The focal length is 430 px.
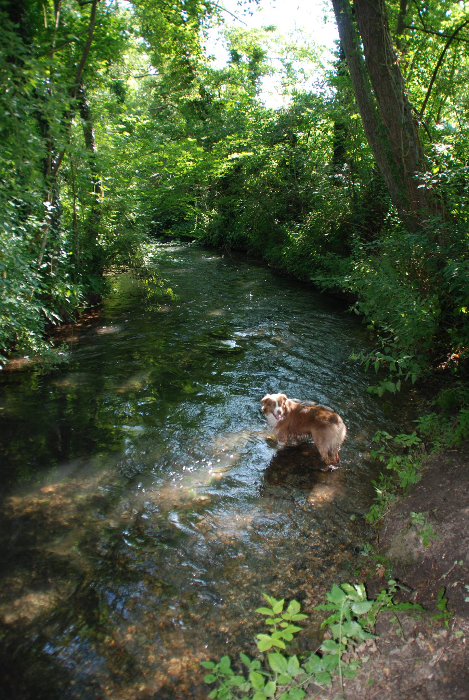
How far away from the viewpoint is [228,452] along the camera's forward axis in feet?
19.7

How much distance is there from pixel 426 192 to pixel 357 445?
442 cm

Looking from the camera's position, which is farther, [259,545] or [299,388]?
[299,388]

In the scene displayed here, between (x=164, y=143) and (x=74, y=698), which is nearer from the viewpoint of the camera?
(x=74, y=698)

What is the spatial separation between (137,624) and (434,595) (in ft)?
7.85

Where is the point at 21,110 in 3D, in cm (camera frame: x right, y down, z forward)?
(-289, -326, 579)

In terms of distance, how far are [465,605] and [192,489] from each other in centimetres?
304

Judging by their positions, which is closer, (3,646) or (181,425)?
(3,646)

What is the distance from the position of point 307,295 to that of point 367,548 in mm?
10769

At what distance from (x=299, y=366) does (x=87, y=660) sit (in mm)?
6275

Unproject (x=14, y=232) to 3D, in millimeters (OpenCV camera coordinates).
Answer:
(-3900, -2093, 7578)

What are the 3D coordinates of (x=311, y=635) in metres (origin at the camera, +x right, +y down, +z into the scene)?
(0.62, 2.29, 3.42)

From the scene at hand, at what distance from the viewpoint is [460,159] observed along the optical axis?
7.13 m

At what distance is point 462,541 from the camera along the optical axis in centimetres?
357

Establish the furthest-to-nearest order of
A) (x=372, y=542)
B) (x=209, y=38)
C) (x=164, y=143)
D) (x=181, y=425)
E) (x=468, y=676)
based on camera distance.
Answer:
(x=209, y=38), (x=164, y=143), (x=181, y=425), (x=372, y=542), (x=468, y=676)

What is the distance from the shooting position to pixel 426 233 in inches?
244

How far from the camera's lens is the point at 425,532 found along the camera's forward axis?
382 cm

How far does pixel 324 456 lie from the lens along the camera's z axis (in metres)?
5.48

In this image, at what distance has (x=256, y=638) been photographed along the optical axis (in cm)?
339

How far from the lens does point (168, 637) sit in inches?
134

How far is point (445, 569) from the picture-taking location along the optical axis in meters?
3.45

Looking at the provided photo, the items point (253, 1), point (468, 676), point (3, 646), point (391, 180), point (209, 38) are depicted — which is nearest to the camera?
point (468, 676)

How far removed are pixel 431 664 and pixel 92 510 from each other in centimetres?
355
